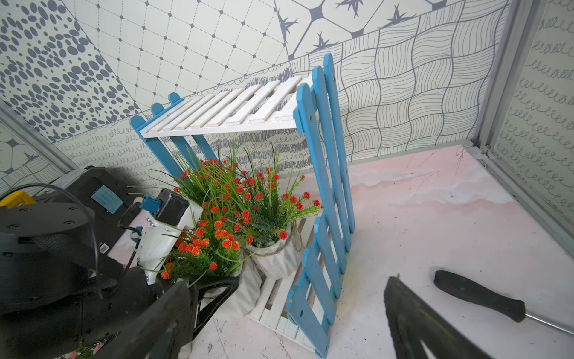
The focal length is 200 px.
forward distance from fingertips along the tool axis to the black-handled screwdriver (mm) ... 121
wrist-cam fingertip alignment to the rack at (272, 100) (mm) ... left by 15 and up by 58
the black-handled screwdriver L/R of the jaws ... right
fingertips to the rack along approach axis (mm) ... 171
